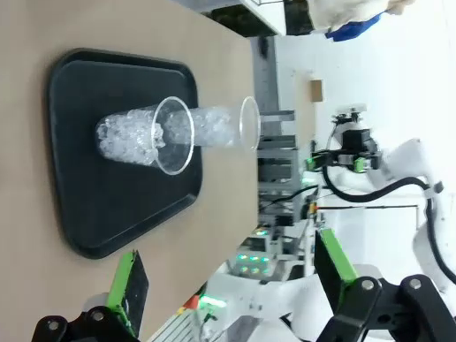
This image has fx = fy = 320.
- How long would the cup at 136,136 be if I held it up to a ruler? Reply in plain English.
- close to 0.124 m
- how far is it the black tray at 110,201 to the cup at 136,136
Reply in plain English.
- roughly 0.123 m
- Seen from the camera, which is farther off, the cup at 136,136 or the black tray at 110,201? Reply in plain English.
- The black tray is deeper.
